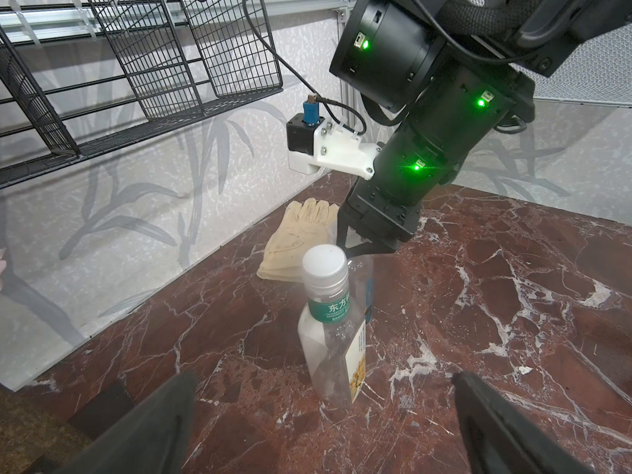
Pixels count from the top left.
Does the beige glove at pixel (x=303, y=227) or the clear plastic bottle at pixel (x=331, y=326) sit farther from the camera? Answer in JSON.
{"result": "beige glove"}
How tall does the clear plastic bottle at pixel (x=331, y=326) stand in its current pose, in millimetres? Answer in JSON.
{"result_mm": 206}
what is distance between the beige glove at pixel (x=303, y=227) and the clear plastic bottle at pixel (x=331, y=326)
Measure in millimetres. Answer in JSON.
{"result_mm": 372}
